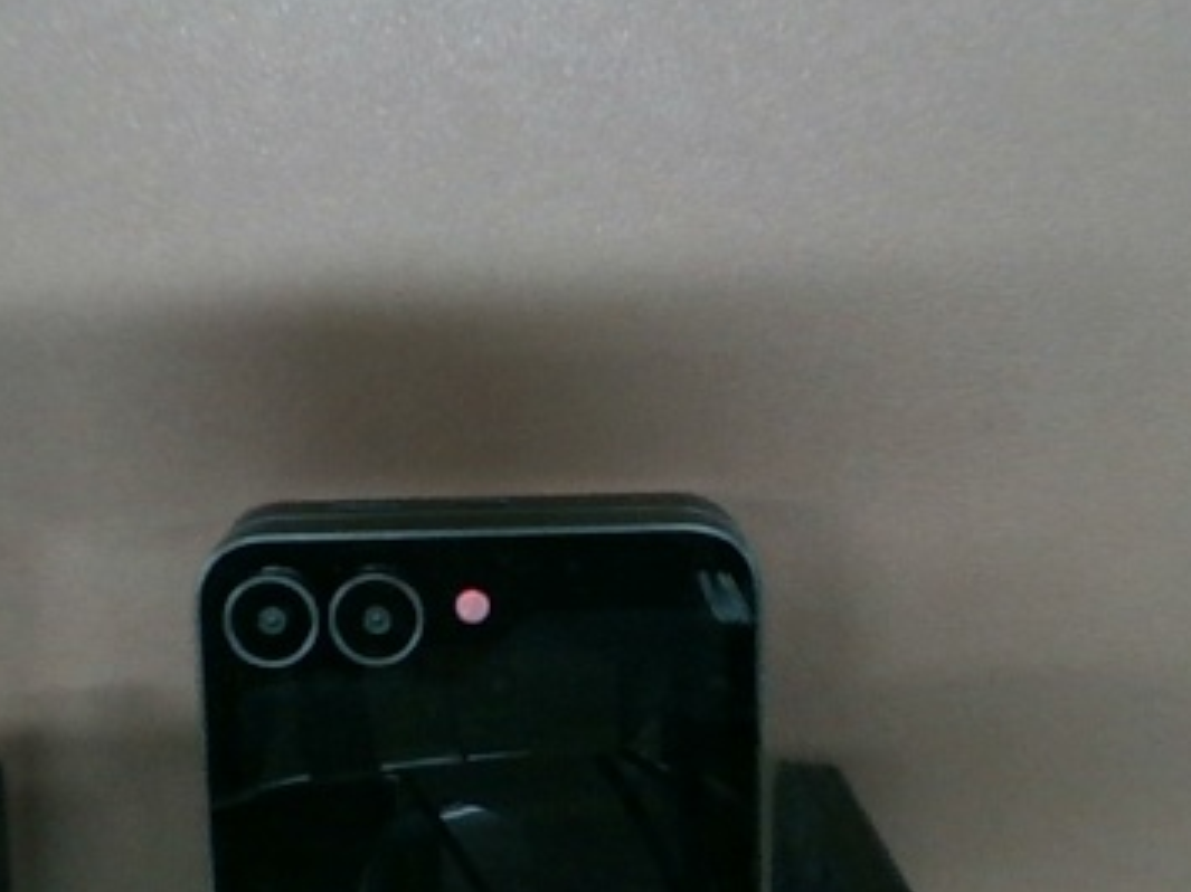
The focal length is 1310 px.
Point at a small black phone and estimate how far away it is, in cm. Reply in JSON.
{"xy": [481, 709], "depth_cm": 15.1}
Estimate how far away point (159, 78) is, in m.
0.167
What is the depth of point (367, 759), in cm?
15.2
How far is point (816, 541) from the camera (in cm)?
17.4
